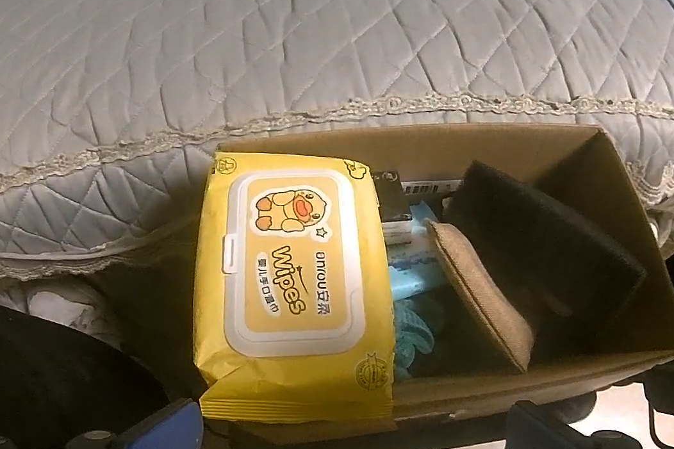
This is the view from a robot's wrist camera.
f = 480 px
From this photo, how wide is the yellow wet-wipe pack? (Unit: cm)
~9 cm
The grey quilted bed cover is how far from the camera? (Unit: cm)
~29 cm
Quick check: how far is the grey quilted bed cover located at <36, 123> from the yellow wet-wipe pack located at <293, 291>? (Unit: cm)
~26 cm
